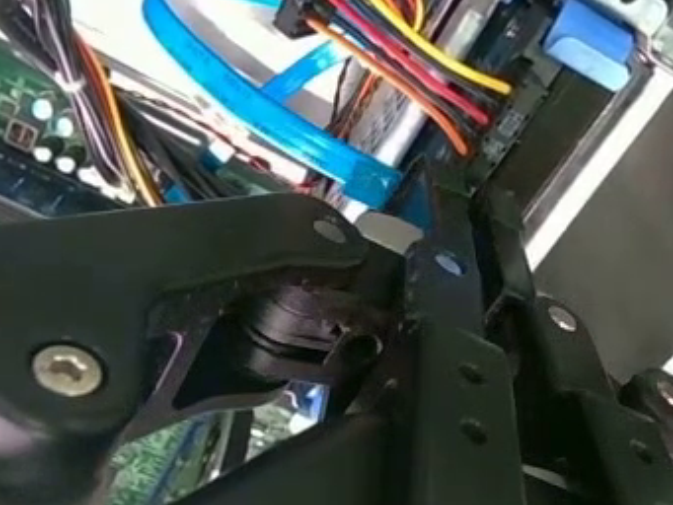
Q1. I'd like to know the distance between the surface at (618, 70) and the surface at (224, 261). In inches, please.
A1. Straight line: 3.6 in.

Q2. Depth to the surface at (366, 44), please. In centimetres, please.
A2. The surface at (366, 44) sits about 15.5 cm away.

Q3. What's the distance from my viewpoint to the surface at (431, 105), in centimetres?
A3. Its depth is about 15.7 cm.

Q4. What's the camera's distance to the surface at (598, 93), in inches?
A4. Roughly 6.2 in from the viewpoint.

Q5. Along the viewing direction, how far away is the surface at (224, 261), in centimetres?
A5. That's 9.4 cm.

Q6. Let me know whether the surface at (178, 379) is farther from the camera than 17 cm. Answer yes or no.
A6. No.

